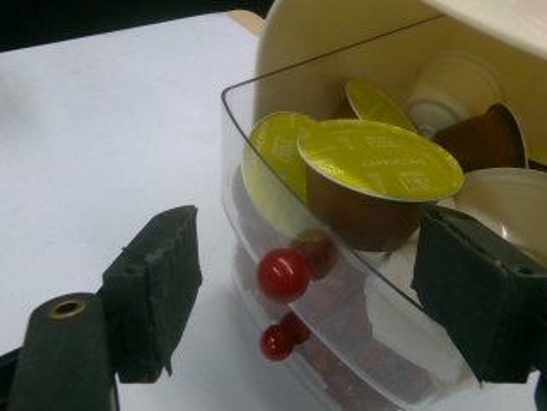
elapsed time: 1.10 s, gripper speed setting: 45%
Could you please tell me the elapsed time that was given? 1.10 s
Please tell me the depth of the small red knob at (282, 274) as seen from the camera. Estimated at 116 mm.
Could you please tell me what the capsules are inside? An open clear drawer.
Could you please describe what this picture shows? A robot gripper's dark jaws are open in front of a cream-coloured container with clear drawers and red knobs, the top one holding coffee capsules with yellow lids, on a white surface.
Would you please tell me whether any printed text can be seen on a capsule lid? Yes, a capsule lid has printed text on it.
